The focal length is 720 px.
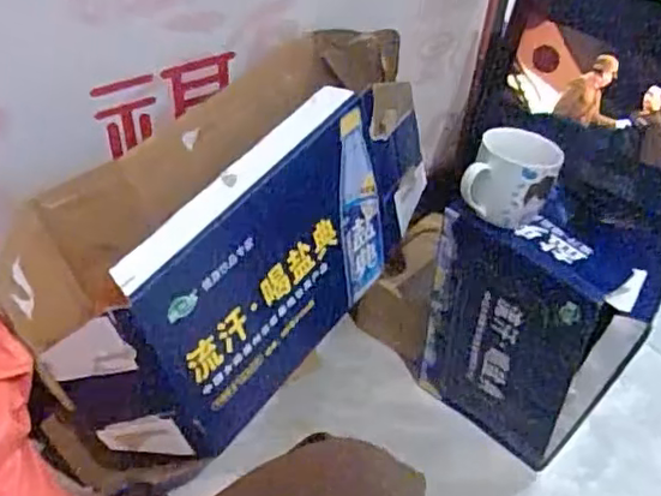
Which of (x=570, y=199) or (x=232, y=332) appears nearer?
(x=232, y=332)

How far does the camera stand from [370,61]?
30.43 inches

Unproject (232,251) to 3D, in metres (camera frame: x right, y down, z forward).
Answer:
(-0.089, 0.003, 0.654)

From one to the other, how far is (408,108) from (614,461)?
1.723 feet

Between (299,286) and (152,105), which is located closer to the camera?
(152,105)

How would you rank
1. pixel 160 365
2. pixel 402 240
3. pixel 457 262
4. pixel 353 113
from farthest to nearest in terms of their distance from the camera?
pixel 402 240, pixel 457 262, pixel 353 113, pixel 160 365

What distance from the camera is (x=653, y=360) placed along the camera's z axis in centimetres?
101.7

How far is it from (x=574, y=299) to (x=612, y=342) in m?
0.060

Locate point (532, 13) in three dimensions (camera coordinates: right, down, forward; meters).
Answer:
(0.225, -0.262, 0.786)

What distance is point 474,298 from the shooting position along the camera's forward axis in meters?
0.818

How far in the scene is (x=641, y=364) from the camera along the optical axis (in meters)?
1.010

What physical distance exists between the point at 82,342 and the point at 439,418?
50.6cm

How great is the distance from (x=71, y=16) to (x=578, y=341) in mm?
567

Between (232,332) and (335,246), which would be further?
(335,246)

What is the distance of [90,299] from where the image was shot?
66.6 cm

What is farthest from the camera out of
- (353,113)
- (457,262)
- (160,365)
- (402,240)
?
(402,240)

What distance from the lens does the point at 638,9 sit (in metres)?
0.719

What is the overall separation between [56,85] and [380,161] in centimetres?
35.5

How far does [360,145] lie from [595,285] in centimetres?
28.4

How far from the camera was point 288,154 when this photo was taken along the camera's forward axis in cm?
68.3

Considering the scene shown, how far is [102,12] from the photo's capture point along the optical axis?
23.72 inches

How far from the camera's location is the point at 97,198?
0.635 m

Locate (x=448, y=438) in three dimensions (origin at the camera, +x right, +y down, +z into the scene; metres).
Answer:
(0.153, 0.247, 0.928)
